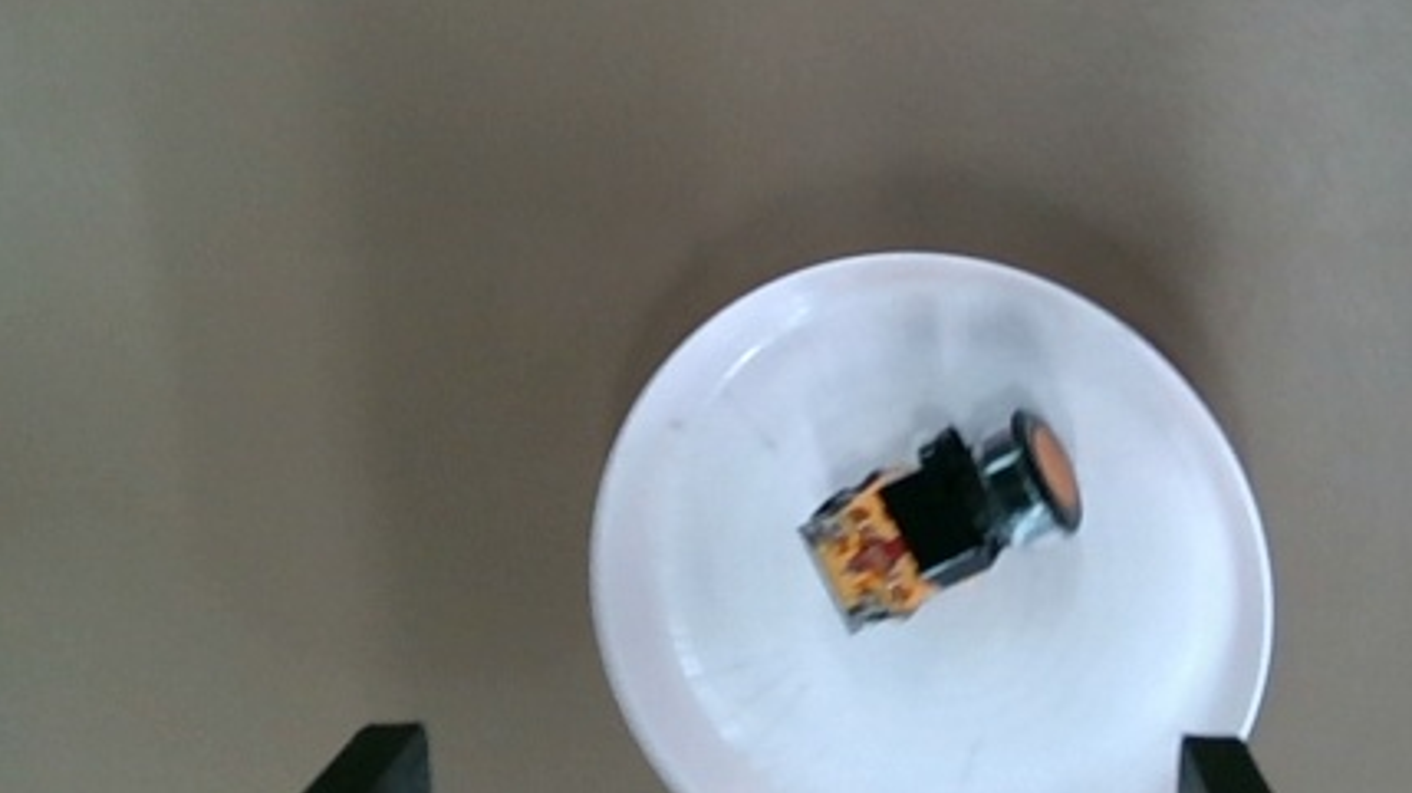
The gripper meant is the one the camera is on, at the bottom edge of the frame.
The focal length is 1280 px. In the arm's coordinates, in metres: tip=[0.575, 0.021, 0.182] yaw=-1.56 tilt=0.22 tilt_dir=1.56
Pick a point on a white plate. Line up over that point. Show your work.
White plate: pixel (962, 765)
Where the gripper would land: (991, 469)
Offset right in the image ≈ -0.012 m
Offset up in the image ≈ -0.092 m
Image right, in the arm's axes = (cos(yaw), sin(yaw)) = (cos(-1.56), sin(-1.56)) = (0.011, -1.000)
Image up, in the arm's axes = (-sin(yaw), cos(yaw)) = (1.000, 0.011)
Move = offset right · image right + offset up · image up = -0.012 · (0.011, -1.000) + (-0.092) · (1.000, 0.011) = (-0.092, 0.011) m
Goal = tip + move = (0.575, 0.021) + (-0.092, 0.011) = (0.483, 0.032) m
Distance to move = √((-0.092)² + 0.011²) = 0.093 m
Already lined up (within 0.02 m)? 0.093 ≥ 0.02, so no
